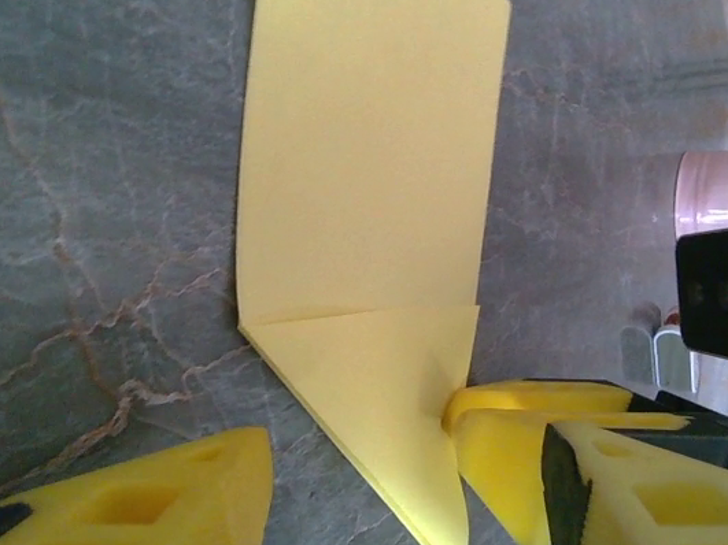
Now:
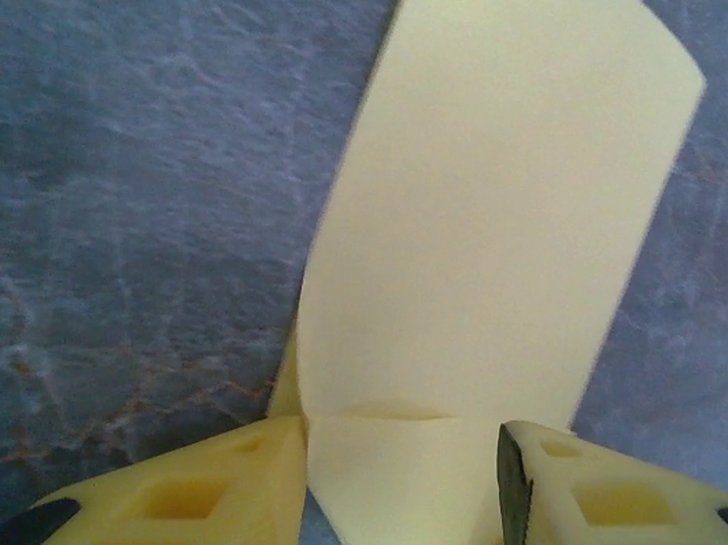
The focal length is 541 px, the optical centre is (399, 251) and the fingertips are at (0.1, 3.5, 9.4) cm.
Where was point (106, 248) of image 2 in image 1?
[112, 156]
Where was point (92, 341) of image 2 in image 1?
[112, 234]
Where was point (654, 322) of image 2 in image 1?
[526, 219]
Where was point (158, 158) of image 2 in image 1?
[142, 82]
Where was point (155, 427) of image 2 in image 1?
[170, 308]
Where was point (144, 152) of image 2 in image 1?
[129, 78]
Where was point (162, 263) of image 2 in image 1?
[154, 169]
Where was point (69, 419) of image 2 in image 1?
[104, 301]
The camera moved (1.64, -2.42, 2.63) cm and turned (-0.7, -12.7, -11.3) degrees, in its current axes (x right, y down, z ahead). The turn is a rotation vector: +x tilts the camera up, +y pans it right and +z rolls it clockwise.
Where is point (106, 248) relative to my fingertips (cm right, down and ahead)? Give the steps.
Same point in image 1: (112, 156)
Lens distortion: small
Without the rotation = (112, 156) rotated by (0.7, 12.7, 11.3) degrees = (272, 118)
Shift in x = 272 − 106 = 166 px
Pixels from centre = 272 − 399 = -127 px
Depth = (focal length × move right − pixels from centre × move ahead) ÷ shift = (541 × 1.64 − (-127) × 2.63) ÷ 166 = (887.24 − (-334.01)) ÷ 166 = 1221.25 ÷ 166 = 7.4 cm
Right of the camera = (x − centre x) × depth ÷ focal length = (106 − 399) × 7.4 ÷ 541 = -4.0 cm
Down from the camera = (y − centre y) × depth ÷ focal length = (248 − 251) × 7.4 ÷ 541 = 0.0 cm
From the fingertips = (right, down, depth) − fingertips = (-4.0, 0.0, 7.4) − (0.1, 3.5, 9.4) = (-4.1, -3.5, -2.0) cm
Would the fingertips close on that exact spot? no
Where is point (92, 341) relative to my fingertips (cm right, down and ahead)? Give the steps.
Same point in image 1: (112, 234)
Lens distortion: small
Without the rotation = (112, 234) rotated by (0.7, 12.7, 11.3) degrees = (259, 189)
Shift in x = 259 − 92 = 167 px
Pixels from centre = 259 − 399 = -140 px
Depth = (focal length × move right − pixels from centre × move ahead) ÷ shift = (541 × 1.64 − (-140) × 2.63) ÷ 167 = (887.24 − (-368.2)) ÷ 167 = 1255.44 ÷ 167 = 7.5 cm
Right of the camera = (x − centre x) × depth ÷ focal length = (92 − 399) × 7.5 ÷ 541 = -4.3 cm
Down from the camera = (y − centre y) × depth ÷ focal length = (341 − 251) × 7.5 ÷ 541 = 1.2 cm
From the fingertips = (right, down, depth) − fingertips = (-4.3, 1.2, 7.5) − (0.1, 3.5, 9.4) = (-4.4, -2.3, -1.9) cm
Would the fingertips close on that exact spot? no
